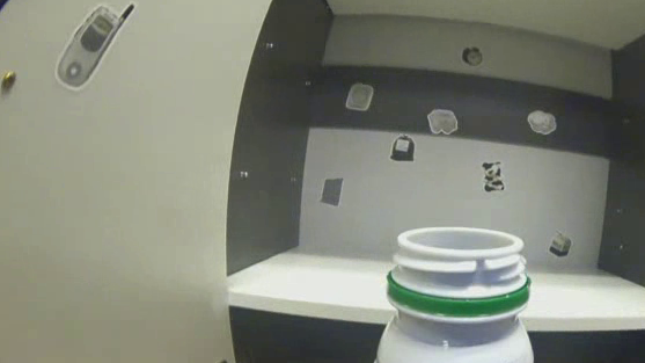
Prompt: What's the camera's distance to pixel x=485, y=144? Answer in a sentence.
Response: Pixel x=485, y=144 sits 530mm from the camera.

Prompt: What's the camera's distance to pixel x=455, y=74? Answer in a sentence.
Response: Pixel x=455, y=74 sits 550mm from the camera.

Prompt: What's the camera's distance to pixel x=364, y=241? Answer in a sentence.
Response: Pixel x=364, y=241 sits 566mm from the camera.

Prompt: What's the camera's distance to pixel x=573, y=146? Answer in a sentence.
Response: Pixel x=573, y=146 sits 497mm from the camera.

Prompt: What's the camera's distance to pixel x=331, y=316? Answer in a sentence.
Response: Pixel x=331, y=316 sits 283mm from the camera.

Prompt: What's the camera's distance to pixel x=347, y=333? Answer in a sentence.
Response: Pixel x=347, y=333 sits 508mm from the camera.

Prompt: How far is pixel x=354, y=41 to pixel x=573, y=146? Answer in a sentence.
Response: In the real scene, pixel x=354, y=41 and pixel x=573, y=146 are separated by 416mm, point to point.

